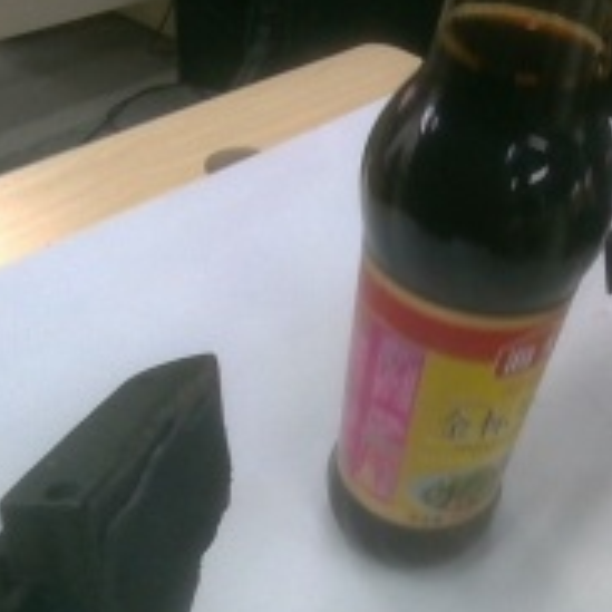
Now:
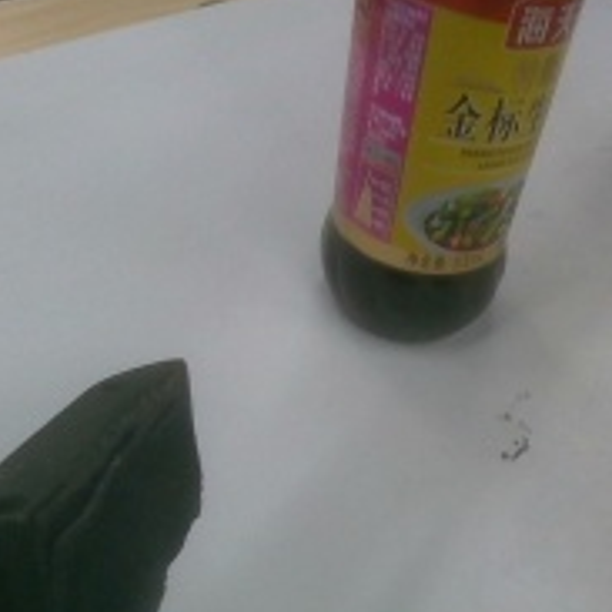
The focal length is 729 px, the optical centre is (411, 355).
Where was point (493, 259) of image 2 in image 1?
[488, 504]
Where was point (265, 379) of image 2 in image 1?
out of view
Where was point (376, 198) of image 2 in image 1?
[377, 472]
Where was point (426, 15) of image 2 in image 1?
[419, 355]
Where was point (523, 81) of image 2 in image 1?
[510, 394]
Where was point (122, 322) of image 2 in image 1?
hidden
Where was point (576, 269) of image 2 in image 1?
[570, 466]
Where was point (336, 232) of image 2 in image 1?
[340, 479]
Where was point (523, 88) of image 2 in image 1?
[511, 398]
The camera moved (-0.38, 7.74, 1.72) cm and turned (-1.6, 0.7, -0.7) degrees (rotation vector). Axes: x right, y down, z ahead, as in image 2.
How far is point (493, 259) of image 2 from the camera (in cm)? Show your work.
Same point in image 1: (488, 504)
Lens distortion: small
With the camera's turn undone = (488, 504) rotated by (1.6, -0.7, 0.7) degrees = (477, 484)
Shift in y = 484 - 259 = 225 px
Pixels from centre = 484 - 355 = 129 px
Depth = (focal length * move down - pixels from centre * move ahead) / shift = (729 * 7.74 - 129 * 1.72) / 225 = (5642.46 - 221.88) / 225 = 5420.58 / 225 = 24.1 cm
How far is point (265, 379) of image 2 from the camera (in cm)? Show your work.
Same point in image 1: out of view, so can't triangulate
Depth by eye ≈ 23.7 cm
